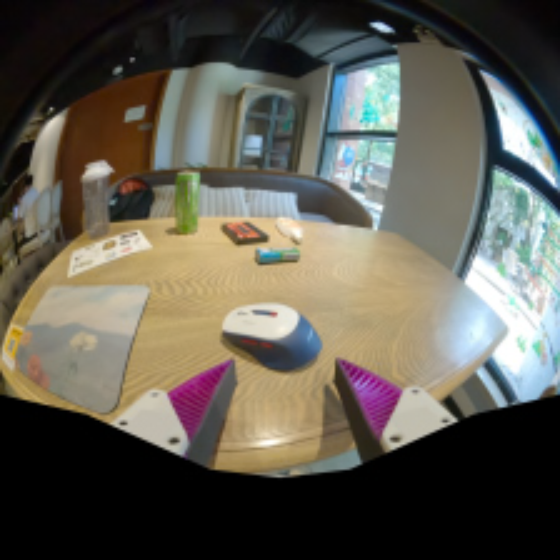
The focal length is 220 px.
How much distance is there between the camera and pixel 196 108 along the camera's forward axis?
197.4 centimetres

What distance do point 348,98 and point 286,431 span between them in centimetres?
273.3

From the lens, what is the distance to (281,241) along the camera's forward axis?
1.691 ft

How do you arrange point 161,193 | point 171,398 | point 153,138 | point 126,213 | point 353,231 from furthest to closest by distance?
point 153,138 > point 161,193 > point 126,213 > point 353,231 > point 171,398

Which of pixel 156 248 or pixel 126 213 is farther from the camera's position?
pixel 126 213

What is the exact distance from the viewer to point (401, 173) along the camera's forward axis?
1.171 meters

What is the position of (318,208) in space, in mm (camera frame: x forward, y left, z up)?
(1559, -286, 528)

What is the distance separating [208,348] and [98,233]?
0.518 metres

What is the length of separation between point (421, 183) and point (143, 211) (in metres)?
1.711

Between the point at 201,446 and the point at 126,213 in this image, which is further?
the point at 126,213

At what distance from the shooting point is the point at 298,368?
215 millimetres

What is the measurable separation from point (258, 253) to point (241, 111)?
2.493 metres

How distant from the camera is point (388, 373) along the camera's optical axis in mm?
214

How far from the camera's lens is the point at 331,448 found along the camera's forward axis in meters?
0.139

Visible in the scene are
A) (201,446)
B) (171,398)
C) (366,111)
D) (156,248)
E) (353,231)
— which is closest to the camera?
(201,446)

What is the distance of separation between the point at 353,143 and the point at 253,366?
228.2 cm

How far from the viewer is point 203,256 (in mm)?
404

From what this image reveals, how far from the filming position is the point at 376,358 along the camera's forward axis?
23.3 centimetres

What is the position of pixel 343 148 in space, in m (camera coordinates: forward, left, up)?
(1.953, -0.673, 1.388)

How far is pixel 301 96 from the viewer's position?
2052 millimetres

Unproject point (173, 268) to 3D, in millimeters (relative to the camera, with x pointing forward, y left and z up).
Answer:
(350, 186, 19)

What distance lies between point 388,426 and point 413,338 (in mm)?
252

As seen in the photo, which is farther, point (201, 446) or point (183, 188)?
point (183, 188)
